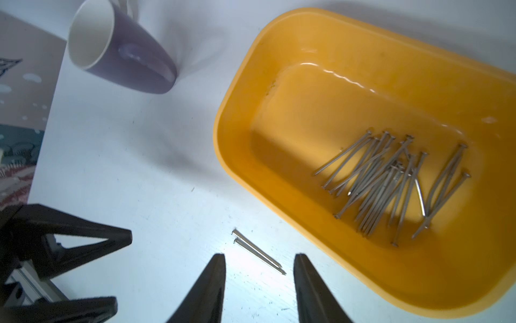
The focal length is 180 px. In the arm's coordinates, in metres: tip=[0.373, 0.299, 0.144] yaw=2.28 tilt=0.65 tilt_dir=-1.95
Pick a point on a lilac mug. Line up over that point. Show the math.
Lilac mug: at (113, 49)
Where the gripper would land: (294, 216)
Gap right in the picture ≈ -0.177 m
Gap up in the picture ≈ 0.168 m
Picture right, in the arm's axes = (cos(yaw), sin(yaw)) = (cos(2.28), sin(2.28)) = (-0.651, 0.759)
Picture up, in the arm's axes = (-sin(yaw), cos(yaw)) = (-0.759, -0.651)
Move = gap right × picture right + gap up × picture up = -0.177 × (-0.651, 0.759) + 0.168 × (-0.759, -0.651) = (-0.012, -0.244) m
Goal = tip + move = (0.373, 0.299) + (-0.012, -0.244) = (0.361, 0.055) m
Length of the move = √((-0.012)² + (-0.244)²) = 0.244 m
Already lined up (within 0.02 m)? 0.244 ≥ 0.02, so no
